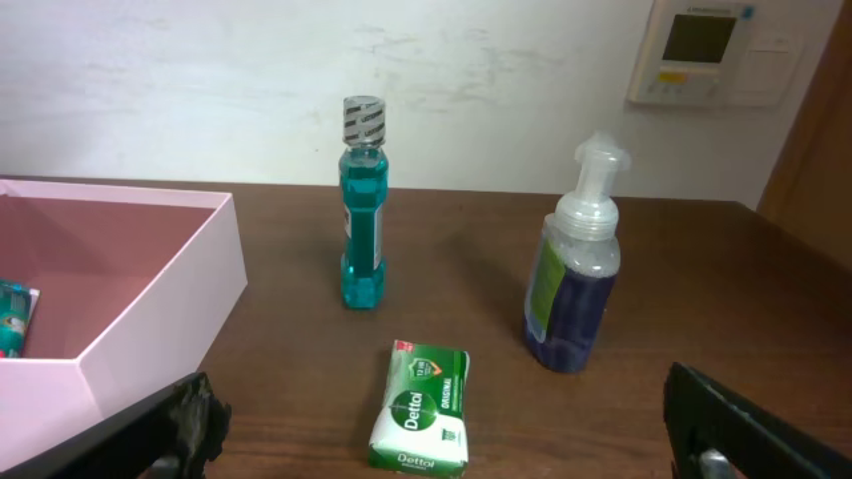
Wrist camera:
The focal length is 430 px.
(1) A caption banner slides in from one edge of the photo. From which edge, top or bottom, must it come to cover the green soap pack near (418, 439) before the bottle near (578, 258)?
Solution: bottom
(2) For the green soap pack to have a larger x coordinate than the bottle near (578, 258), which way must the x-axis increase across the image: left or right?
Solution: left
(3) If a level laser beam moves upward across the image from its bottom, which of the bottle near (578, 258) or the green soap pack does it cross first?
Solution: the green soap pack
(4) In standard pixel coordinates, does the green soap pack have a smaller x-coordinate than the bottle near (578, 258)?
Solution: yes
